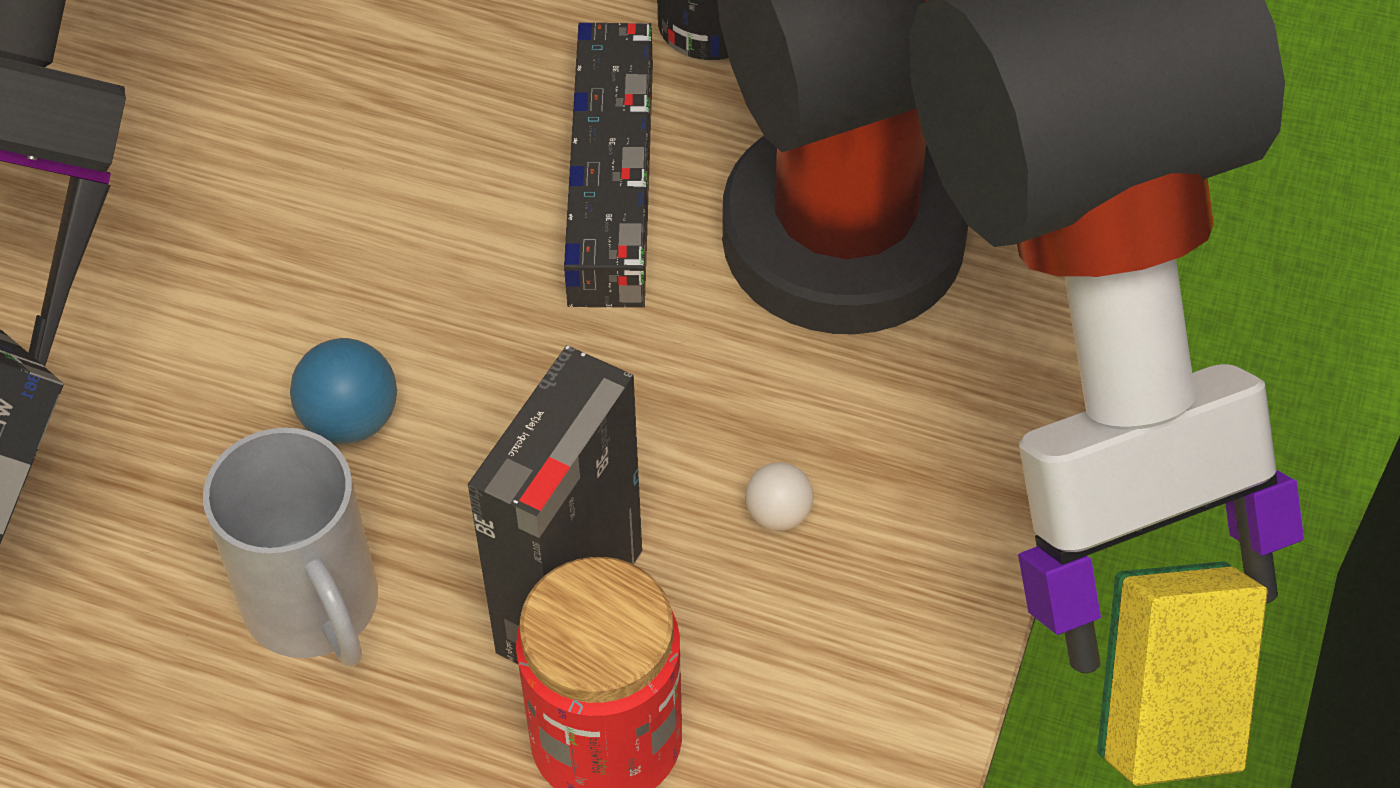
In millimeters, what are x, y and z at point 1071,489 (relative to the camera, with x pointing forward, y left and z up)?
(968, -159, -41)

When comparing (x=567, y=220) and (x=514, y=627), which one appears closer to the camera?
(x=514, y=627)

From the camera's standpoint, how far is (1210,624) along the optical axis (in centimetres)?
101.5

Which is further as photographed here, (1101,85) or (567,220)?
(567,220)

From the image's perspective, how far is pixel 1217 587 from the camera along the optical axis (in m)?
1.018

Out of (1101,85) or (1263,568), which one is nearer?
(1101,85)

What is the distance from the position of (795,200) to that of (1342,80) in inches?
51.47

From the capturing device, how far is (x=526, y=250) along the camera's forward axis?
130.5 cm

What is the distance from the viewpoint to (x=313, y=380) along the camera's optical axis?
46.86 inches

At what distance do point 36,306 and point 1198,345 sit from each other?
123.3cm

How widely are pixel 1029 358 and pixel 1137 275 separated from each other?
12.55 inches

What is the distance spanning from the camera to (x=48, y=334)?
43.60 inches

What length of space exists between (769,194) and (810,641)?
10.61 inches

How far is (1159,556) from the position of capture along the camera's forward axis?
80.38 inches

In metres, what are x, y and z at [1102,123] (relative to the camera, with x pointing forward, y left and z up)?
(0.884, -0.157, 0.105)

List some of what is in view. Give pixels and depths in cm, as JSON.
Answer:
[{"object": "mug", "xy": [287, 509], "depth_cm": 116.5}, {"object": "box", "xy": [557, 486], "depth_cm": 102.2}]

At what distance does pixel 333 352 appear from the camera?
119.6cm

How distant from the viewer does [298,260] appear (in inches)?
51.25
